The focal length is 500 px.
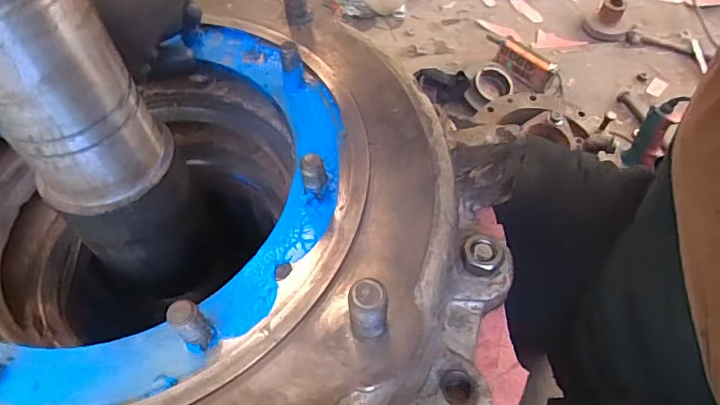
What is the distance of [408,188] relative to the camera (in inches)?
10.36

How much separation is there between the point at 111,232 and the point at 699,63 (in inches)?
60.99

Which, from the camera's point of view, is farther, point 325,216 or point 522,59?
point 522,59

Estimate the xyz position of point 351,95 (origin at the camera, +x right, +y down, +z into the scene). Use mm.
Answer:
(-5, -65, 304)

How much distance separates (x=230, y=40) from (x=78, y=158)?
0.150 metres

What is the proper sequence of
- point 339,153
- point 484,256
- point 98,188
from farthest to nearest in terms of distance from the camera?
point 484,256
point 339,153
point 98,188

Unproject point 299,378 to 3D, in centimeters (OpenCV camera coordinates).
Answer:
(-2.5, 7.3, 20.8)

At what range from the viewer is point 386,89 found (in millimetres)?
309

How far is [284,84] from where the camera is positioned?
0.309 meters

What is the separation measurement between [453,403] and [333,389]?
94 mm

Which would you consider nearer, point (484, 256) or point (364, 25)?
point (484, 256)

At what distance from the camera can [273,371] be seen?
21.0 cm

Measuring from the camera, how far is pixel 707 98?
1.001ft

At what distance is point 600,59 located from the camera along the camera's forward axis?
1339 mm

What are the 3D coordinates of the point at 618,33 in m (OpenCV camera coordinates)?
(0.722, -0.472, 1.406)

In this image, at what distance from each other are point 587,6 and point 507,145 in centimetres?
143.0

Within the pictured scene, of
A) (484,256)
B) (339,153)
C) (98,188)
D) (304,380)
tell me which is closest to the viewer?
(304,380)

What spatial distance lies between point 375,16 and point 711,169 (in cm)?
122.6

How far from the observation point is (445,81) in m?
1.206

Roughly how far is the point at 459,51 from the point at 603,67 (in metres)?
0.373

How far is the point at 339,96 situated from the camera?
0.990ft

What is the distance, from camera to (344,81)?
309 millimetres

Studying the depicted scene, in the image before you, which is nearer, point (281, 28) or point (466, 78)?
point (281, 28)
